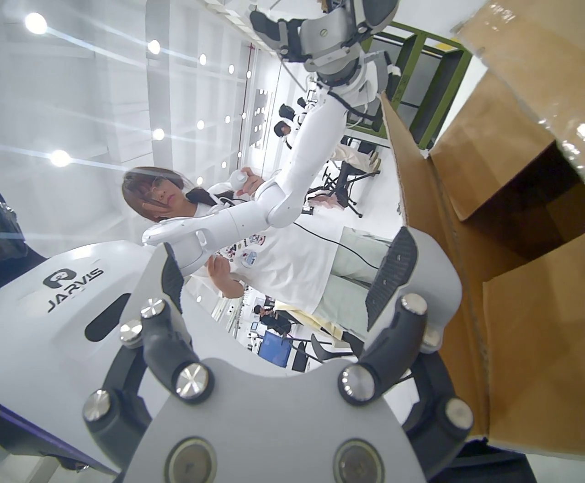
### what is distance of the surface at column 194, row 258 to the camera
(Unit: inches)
20.1 in

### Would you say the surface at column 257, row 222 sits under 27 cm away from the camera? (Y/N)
N

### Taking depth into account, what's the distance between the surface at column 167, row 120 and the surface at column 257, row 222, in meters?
5.184 m

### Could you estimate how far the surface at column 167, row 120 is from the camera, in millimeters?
4520 mm

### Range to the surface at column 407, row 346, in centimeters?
6.2 cm

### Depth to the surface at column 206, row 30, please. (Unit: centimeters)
461.0 cm

